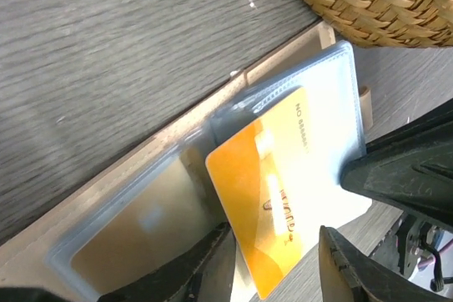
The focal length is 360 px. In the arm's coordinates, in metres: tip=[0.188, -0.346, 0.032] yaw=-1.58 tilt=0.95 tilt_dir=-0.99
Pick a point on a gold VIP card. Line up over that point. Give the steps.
Gold VIP card: pixel (259, 165)
Going straight down, the gripper lands at: (263, 226)
Gap right in the image ≈ -0.001 m
Gap up in the image ≈ 0.028 m
Image right, in the arm's axes = (cos(yaw), sin(yaw)) = (cos(-1.58), sin(-1.58)) = (-0.009, -1.000)
Image up, in the arm's axes = (-sin(yaw), cos(yaw)) = (1.000, -0.009)
Move = gap right * image right + gap up * image up = -0.001 * (-0.009, -1.000) + 0.028 * (1.000, -0.009) = (0.028, 0.001) m
Goal = tip + move = (0.188, -0.346) + (0.028, 0.001) = (0.216, -0.345) m
Distance to move = sqrt(0.028^2 + 0.001^2) = 0.028 m
Lined up before moving (within 0.02 m)? 0.028 >= 0.02, so no
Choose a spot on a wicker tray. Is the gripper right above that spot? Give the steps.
Wicker tray: pixel (380, 15)
Going straight down, the gripper lands at: (263, 226)
Gap right in the image ≈ 0.038 m
Gap up in the image ≈ 0.081 m
Image right, in the arm's axes = (cos(yaw), sin(yaw)) = (cos(-1.58), sin(-1.58)) = (-0.009, -1.000)
Image up, in the arm's axes = (-sin(yaw), cos(yaw)) = (1.000, -0.009)
Move = gap right * image right + gap up * image up = 0.038 * (-0.009, -1.000) + 0.081 * (1.000, -0.009) = (0.081, -0.039) m
Goal = tip + move = (0.188, -0.346) + (0.081, -0.039) = (0.269, -0.385) m
Distance to move = sqrt(0.081^2 + (-0.039)^2) = 0.090 m
Lined up (within 0.02 m)? 0.090 >= 0.02, so no
